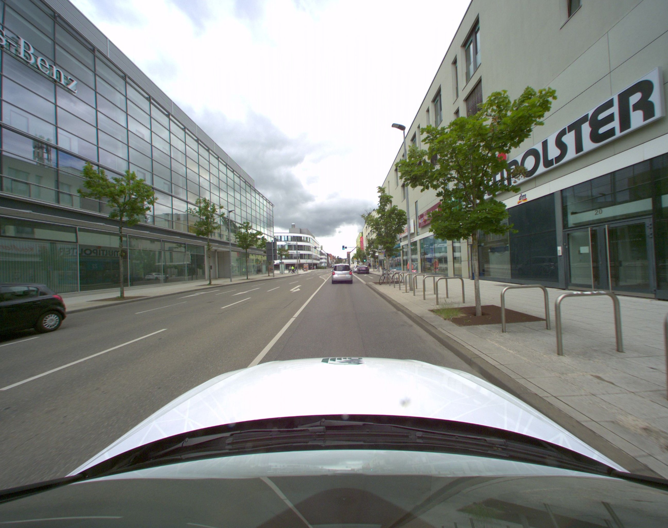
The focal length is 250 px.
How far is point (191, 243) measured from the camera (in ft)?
89.9

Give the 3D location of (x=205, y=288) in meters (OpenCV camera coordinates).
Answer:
(-11.05, 2.10, 20.72)

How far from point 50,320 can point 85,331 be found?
44.4 inches

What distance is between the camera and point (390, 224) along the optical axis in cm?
1694

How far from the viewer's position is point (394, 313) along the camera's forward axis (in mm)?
7423

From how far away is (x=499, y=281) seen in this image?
1309 centimetres

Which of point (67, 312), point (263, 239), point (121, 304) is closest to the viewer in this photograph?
point (67, 312)

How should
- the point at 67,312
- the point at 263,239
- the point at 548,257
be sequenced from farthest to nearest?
the point at 263,239, the point at 548,257, the point at 67,312

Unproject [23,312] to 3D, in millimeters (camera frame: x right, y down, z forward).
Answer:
(-8154, 1275, 6474)

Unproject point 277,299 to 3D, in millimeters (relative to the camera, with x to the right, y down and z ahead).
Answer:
(-2776, 1652, 11329)

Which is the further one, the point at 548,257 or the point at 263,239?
the point at 263,239

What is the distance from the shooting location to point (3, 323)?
6.09m

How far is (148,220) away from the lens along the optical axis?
81.3 feet

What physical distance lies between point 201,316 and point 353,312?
500cm

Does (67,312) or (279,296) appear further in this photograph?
(279,296)

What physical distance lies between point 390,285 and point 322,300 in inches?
248

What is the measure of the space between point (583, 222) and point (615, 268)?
2.16 m

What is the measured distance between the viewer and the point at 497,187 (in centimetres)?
587

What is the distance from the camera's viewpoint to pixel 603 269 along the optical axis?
7.93m

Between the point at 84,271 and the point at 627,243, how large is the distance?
27.8 metres

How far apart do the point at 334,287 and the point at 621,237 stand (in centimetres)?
1329

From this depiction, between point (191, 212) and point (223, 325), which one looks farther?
point (191, 212)

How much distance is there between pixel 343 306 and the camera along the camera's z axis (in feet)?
29.4
